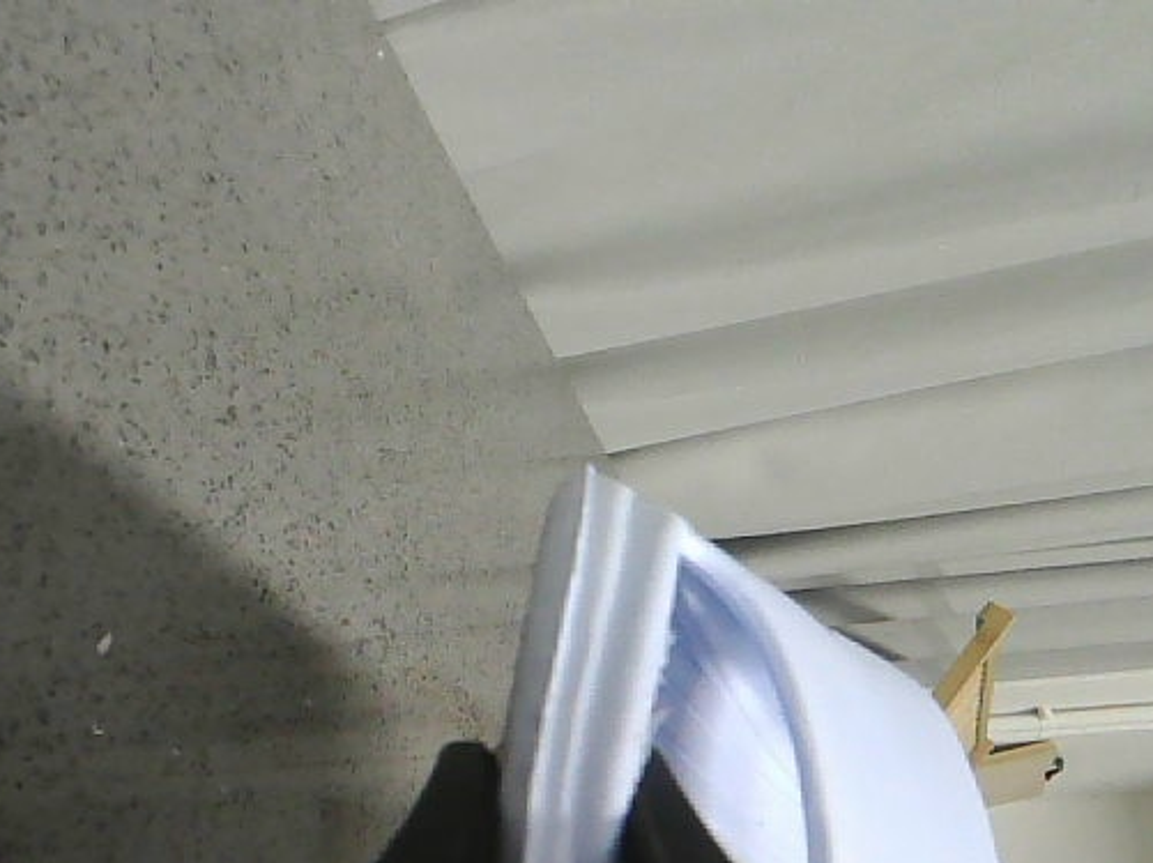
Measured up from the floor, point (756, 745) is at 14.3 cm.
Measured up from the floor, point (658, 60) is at 10.4 cm.
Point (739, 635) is 14.3 cm above the floor.
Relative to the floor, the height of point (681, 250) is 8.9 cm.
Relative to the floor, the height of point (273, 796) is 0.0 cm.
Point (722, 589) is 14.3 cm above the floor.
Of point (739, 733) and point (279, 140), point (279, 140) is lower.
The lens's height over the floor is 16.1 cm.
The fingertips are 12.7 cm off the floor.
